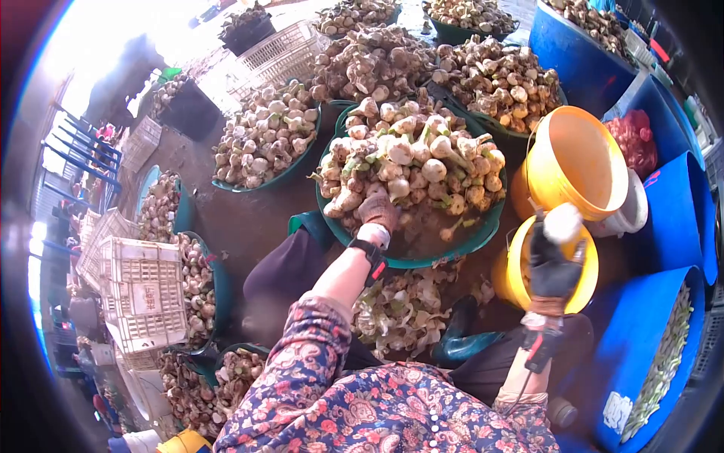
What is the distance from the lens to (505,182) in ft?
1.882

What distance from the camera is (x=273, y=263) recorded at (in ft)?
1.473

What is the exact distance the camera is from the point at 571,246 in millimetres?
270

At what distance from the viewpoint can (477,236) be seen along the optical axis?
22.43 inches

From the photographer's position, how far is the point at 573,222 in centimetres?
26.2

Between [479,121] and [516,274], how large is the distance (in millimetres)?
472

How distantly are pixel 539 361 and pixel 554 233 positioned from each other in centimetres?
19.3

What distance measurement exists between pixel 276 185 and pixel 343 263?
2.442 ft

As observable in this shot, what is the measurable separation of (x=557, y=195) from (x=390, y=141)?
42.5 cm

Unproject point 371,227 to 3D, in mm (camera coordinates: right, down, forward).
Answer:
(-13, -10, 446)

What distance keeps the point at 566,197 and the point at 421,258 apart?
0.404 m

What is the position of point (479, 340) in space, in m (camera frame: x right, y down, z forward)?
(0.261, 0.279, 0.516)

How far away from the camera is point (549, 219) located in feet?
0.946

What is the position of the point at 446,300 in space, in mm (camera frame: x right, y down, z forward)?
(222, 220, 720)

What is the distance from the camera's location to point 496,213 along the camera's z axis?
1.875 ft

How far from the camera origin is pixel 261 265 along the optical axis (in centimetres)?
43.7

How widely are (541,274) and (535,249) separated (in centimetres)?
4.5

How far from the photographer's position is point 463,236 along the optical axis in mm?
589

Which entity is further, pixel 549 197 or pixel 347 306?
pixel 549 197
